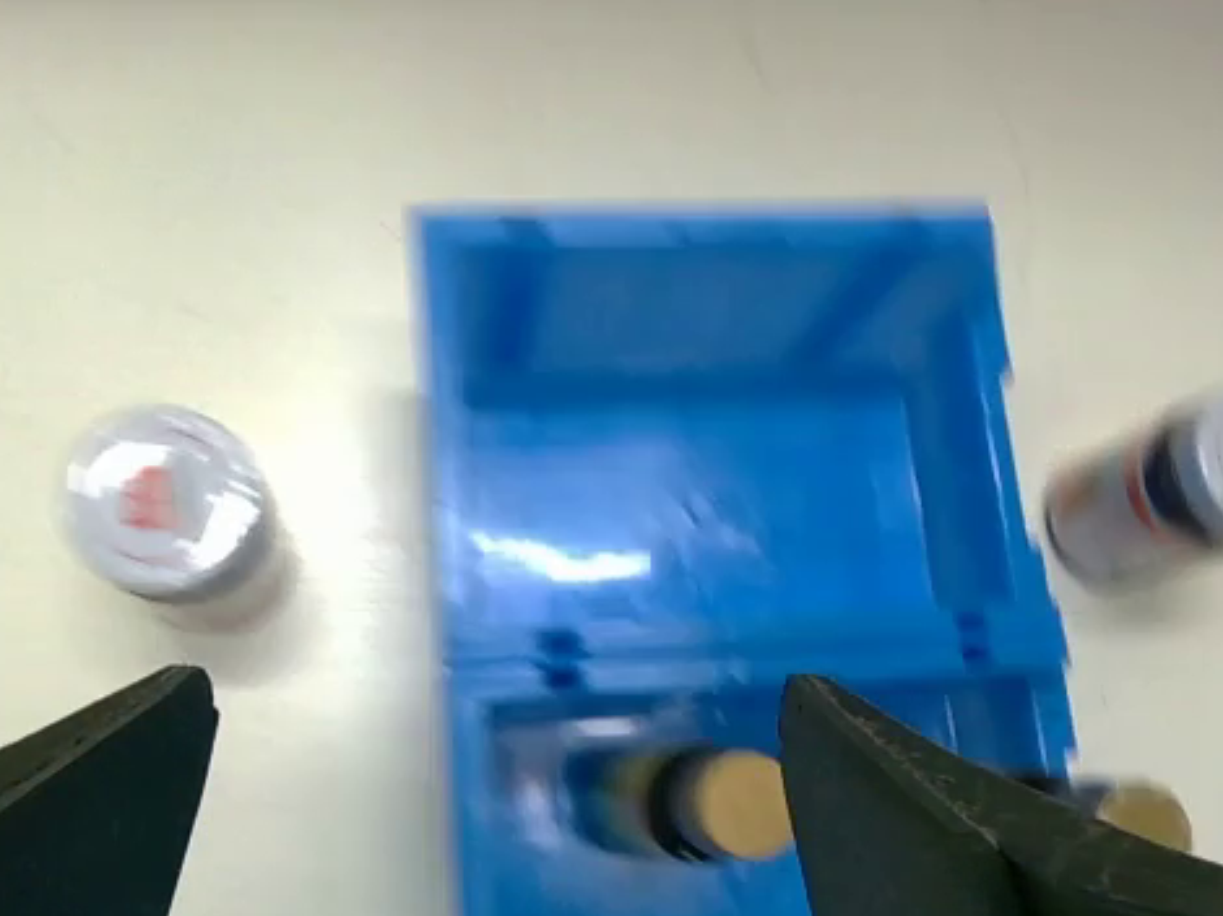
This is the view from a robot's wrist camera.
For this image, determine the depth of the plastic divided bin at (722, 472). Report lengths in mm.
Estimated at 448 millimetres.
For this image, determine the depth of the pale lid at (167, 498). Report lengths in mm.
Estimated at 327 millimetres.
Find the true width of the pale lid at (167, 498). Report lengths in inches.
2.5 inches
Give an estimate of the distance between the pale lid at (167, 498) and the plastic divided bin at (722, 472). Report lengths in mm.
Around 235 millimetres.
